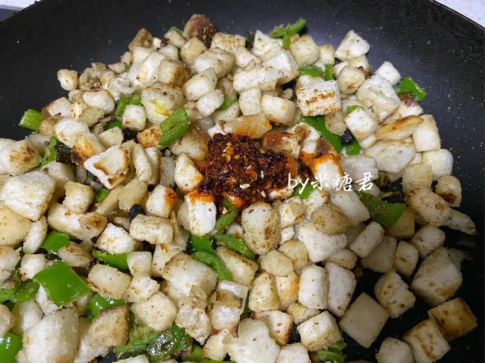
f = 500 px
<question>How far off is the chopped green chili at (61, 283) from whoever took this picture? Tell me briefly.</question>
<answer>Looks like 253 mm.</answer>
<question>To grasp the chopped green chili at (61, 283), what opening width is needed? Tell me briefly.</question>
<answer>I'd put it at 20 mm.</answer>
